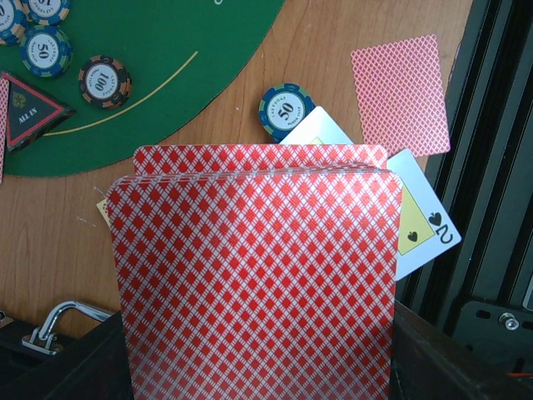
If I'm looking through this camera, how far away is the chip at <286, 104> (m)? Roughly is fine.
0.24 m.
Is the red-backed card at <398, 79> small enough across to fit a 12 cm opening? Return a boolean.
True
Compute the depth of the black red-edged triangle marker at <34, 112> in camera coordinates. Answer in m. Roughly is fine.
0.26 m.
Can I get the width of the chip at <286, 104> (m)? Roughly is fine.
0.04 m.
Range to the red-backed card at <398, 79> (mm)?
245 mm.
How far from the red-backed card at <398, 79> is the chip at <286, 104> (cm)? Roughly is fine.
9 cm.
